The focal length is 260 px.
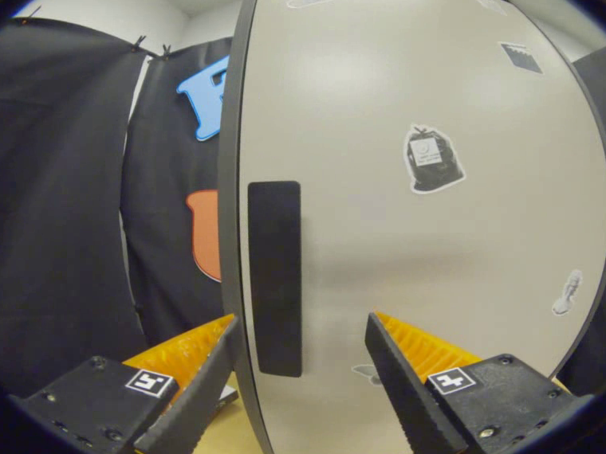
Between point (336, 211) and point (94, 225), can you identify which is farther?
point (94, 225)

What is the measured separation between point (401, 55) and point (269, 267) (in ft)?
0.689

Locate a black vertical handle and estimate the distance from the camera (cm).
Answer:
(273, 278), 15.5 cm

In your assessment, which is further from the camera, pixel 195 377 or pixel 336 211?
pixel 336 211

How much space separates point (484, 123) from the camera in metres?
0.142

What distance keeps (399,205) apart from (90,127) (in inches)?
37.65

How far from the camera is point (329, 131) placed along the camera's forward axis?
0.168 metres

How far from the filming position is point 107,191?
2.165 ft

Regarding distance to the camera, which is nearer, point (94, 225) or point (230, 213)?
point (230, 213)

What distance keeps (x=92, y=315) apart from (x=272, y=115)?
88.1 centimetres

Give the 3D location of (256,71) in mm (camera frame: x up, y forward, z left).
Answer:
(148, 176, 39)

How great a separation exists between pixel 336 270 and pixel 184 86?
0.947m

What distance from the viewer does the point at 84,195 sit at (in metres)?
0.585

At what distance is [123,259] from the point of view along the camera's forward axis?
2.353 feet

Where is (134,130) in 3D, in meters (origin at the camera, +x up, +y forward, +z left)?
(0.403, 0.734, 0.626)

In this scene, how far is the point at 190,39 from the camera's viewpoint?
2.595 ft

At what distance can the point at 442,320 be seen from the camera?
158mm

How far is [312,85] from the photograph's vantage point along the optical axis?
0.549 ft
